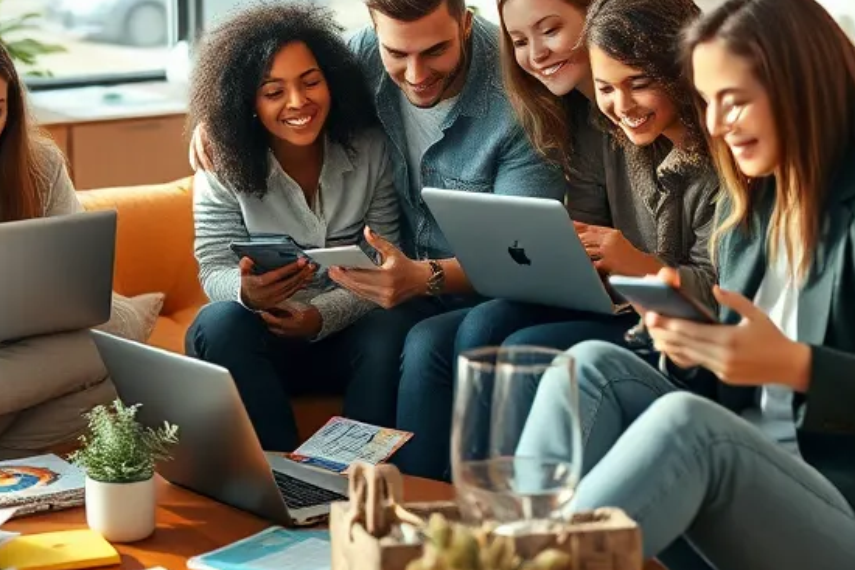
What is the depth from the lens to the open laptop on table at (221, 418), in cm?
241.8
